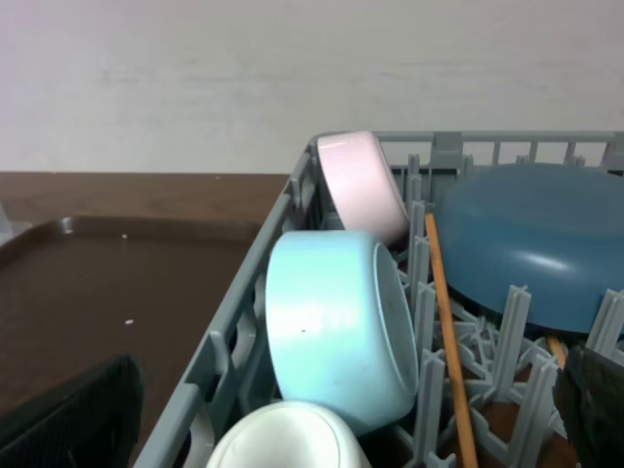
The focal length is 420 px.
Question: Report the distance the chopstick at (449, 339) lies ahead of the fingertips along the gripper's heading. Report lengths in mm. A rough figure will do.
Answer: Roughly 143 mm

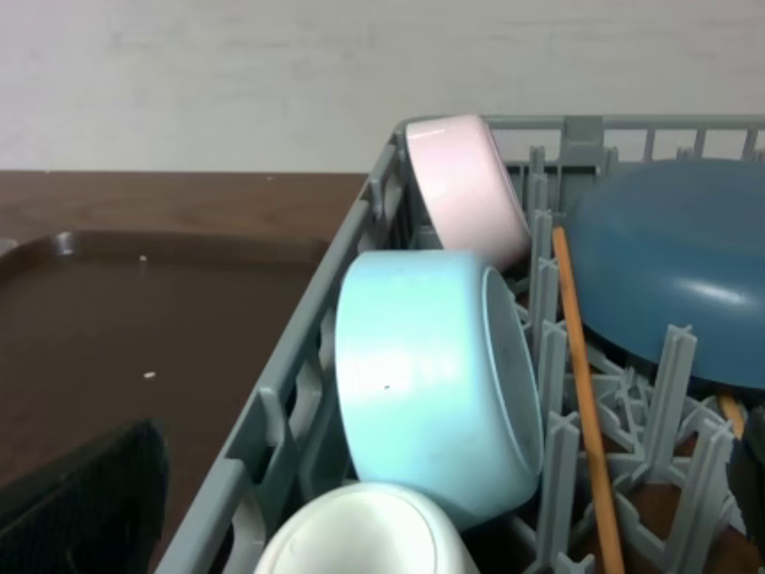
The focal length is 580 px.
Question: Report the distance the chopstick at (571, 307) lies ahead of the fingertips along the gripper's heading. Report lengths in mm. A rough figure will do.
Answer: Roughly 190 mm

